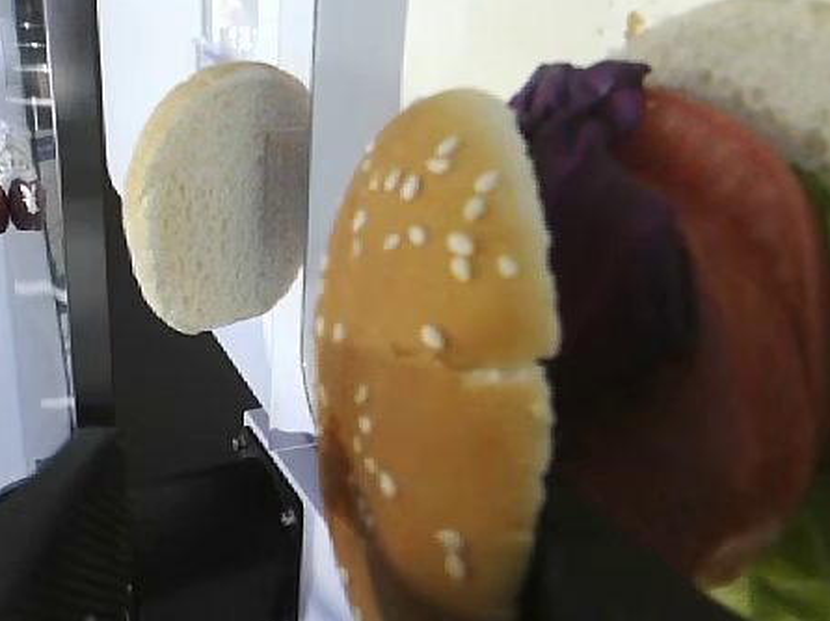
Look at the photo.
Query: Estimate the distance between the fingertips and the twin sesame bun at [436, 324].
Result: about 42 millimetres
